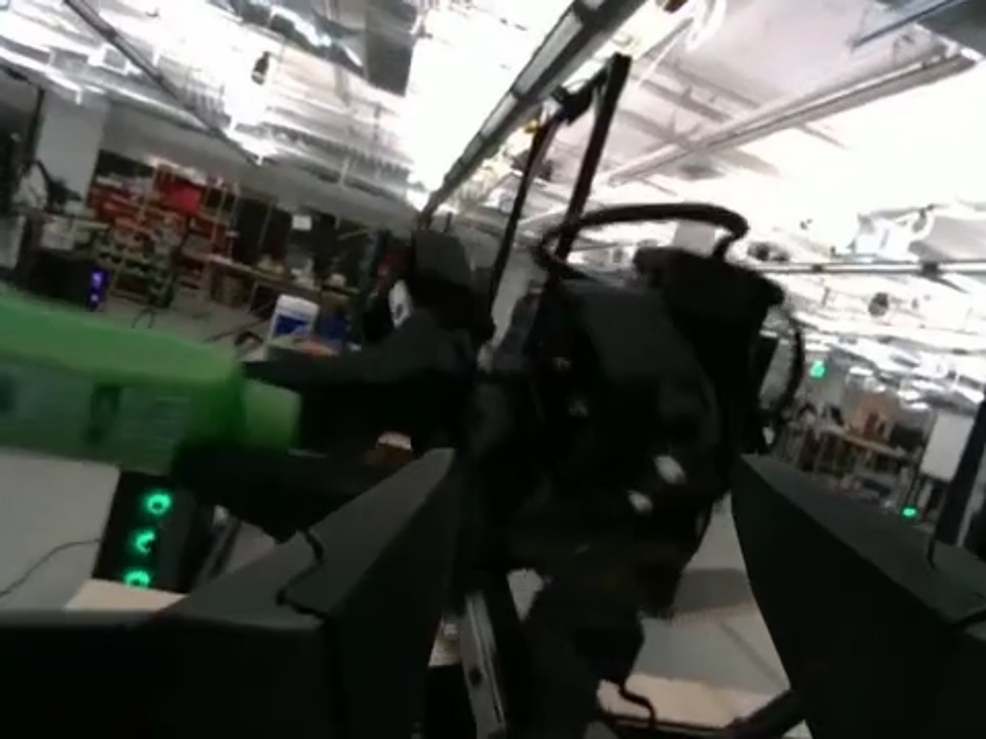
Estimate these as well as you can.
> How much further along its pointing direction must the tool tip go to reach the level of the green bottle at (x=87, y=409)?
About 57mm.
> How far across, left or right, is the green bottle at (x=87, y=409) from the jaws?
126mm to the left, roughly.
